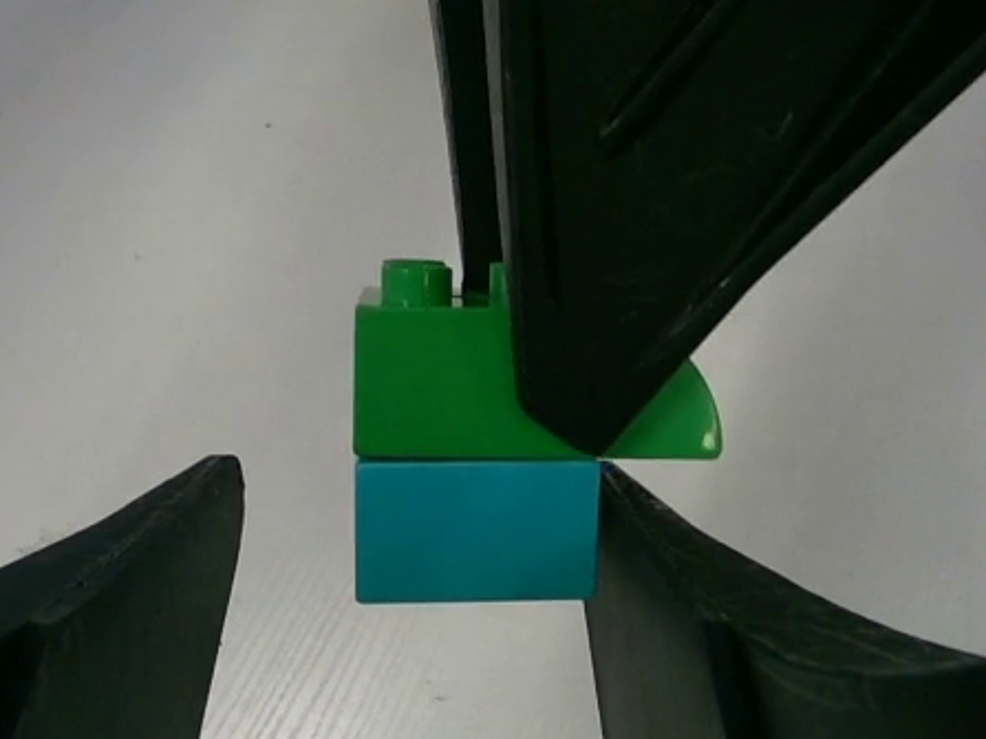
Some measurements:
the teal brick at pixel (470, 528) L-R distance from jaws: Right by 0.4 in.
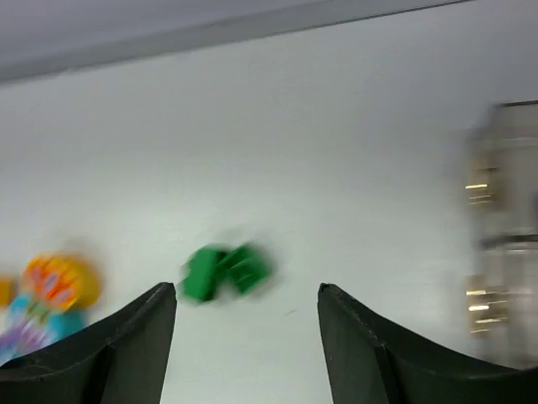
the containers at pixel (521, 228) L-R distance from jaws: Right by 7.5 in.
